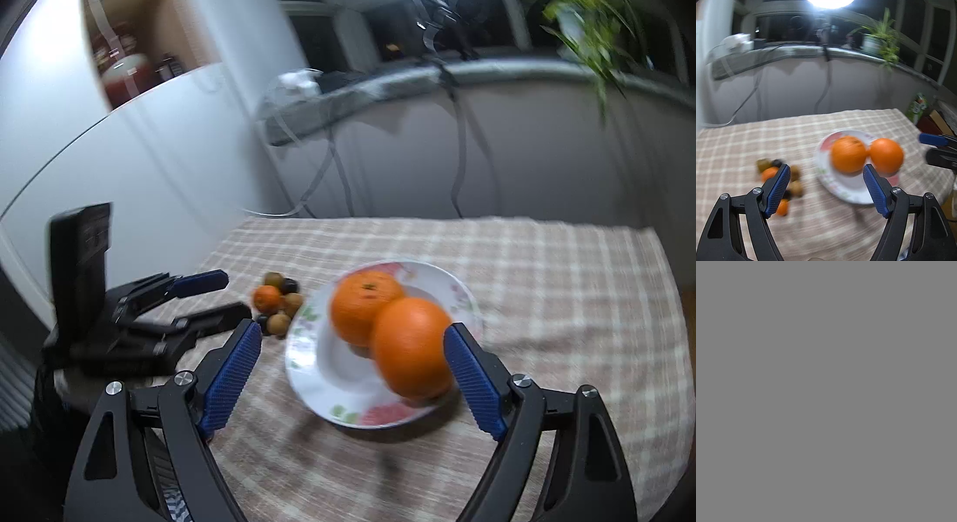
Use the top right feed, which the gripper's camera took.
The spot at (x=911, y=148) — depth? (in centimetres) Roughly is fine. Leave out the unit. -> 32
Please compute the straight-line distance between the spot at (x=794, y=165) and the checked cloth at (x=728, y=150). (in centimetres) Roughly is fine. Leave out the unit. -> 17
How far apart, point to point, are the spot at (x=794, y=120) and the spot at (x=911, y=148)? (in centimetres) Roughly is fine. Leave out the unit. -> 37
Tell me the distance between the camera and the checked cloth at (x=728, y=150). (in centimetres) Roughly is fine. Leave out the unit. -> 23
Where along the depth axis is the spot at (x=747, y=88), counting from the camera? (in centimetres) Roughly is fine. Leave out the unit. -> 38
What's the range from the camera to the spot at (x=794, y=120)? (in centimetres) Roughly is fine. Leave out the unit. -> 35
